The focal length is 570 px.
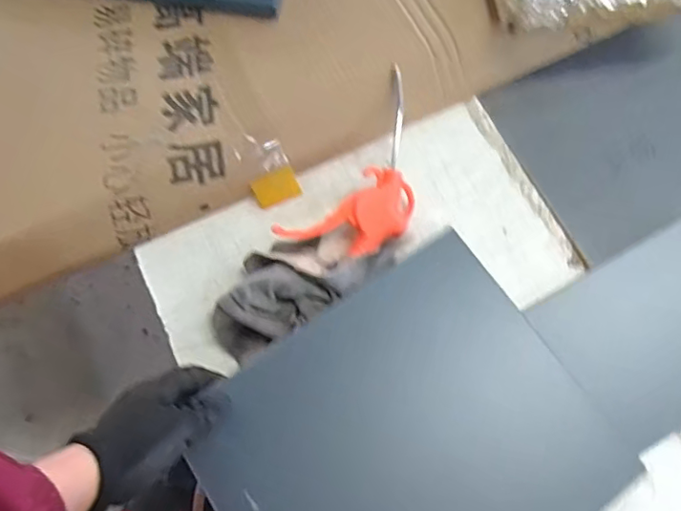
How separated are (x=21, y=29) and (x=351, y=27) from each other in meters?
0.330

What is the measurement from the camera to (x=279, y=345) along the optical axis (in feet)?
1.613

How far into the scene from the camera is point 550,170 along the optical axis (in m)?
0.591

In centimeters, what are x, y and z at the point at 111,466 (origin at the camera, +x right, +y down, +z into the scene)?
(-14.9, 13.7, 39.1)

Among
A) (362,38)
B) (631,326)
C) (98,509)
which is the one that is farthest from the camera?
(362,38)

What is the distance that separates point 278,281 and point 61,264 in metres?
0.208

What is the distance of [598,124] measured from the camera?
0.596 metres

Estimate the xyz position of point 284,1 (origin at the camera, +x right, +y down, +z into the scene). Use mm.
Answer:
(-55, -250, 560)

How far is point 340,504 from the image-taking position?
461mm

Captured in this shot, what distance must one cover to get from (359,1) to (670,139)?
352 millimetres

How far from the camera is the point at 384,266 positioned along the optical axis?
1.744 ft

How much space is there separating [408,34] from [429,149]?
0.115 meters

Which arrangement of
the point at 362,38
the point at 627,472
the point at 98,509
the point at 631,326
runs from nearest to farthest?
the point at 98,509 → the point at 627,472 → the point at 631,326 → the point at 362,38

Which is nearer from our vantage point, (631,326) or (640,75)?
(631,326)

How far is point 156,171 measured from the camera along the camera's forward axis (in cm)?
53.5

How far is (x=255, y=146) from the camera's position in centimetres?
54.7

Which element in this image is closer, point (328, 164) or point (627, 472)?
point (627, 472)

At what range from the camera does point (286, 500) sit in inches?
18.06

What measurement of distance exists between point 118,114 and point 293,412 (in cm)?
31.9

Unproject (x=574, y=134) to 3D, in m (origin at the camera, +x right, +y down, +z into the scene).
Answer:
(0.252, -0.131, 0.600)

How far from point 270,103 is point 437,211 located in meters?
0.192

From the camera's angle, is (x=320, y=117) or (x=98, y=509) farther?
(x=320, y=117)

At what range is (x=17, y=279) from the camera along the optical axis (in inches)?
20.81
